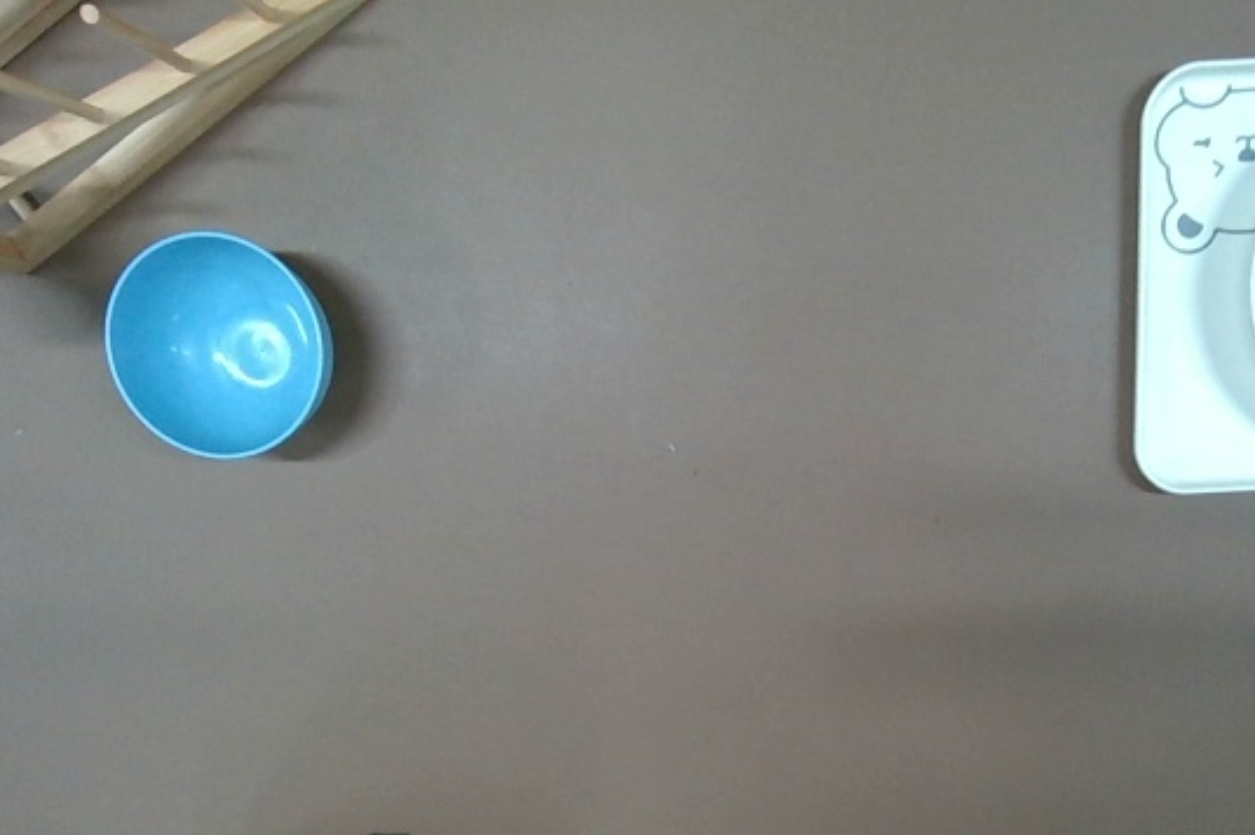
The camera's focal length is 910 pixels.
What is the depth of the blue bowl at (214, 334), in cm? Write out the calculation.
Real size: about 13.4 cm
Edge pixels: (140, 419), (290, 270)
Size in pixels = sqrt((290 - 140)^2 + (419 - 270)^2) = 211 px
Depth = focal length * real size / size in pixels = 910 * 13.4 / 211 = 57.8 cm
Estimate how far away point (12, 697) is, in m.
0.65
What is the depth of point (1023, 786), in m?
0.65
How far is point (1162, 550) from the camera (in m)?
0.61
